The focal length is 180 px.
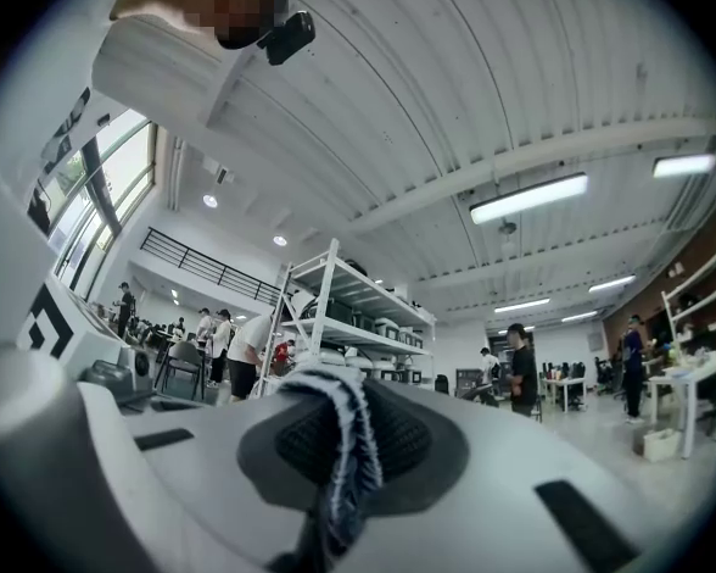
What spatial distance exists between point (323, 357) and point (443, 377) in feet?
12.789

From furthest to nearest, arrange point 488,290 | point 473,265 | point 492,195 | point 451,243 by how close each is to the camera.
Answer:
point 488,290
point 473,265
point 451,243
point 492,195

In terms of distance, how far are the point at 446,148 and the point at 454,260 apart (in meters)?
1.948

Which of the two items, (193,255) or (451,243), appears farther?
(193,255)

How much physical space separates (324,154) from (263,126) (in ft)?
2.126

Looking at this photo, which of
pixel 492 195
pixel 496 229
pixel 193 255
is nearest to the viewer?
pixel 492 195

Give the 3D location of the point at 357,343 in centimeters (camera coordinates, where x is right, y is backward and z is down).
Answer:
(-0.7, -179.3, 56.6)

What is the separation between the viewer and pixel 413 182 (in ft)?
5.640

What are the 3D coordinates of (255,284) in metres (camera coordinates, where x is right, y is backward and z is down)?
(-3.880, -6.431, -0.060)

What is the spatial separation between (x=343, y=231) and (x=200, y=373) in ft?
10.694

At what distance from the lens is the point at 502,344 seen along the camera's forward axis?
496.0 cm

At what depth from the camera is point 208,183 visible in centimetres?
397.4

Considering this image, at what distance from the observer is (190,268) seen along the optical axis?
196.49 inches

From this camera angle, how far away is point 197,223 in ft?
16.894

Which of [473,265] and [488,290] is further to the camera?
[488,290]

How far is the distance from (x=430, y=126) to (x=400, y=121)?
0.260 m

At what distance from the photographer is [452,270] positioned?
10.359 feet

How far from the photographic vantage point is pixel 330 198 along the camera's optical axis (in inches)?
80.18

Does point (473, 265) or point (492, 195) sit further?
point (473, 265)

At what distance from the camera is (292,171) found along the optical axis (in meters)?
1.717

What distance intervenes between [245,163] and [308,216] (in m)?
0.897

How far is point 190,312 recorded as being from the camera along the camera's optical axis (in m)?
5.472

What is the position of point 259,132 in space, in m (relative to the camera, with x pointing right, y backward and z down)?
(-0.937, -1.316, -1.459)
